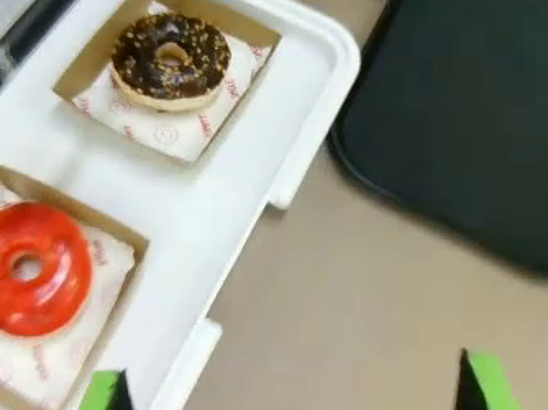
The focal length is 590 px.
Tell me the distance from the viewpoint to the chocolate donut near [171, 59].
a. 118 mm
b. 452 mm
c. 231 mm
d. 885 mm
b. 452 mm
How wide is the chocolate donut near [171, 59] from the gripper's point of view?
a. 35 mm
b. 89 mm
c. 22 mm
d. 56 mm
b. 89 mm
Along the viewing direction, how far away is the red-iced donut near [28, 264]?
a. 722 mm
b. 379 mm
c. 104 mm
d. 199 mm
b. 379 mm
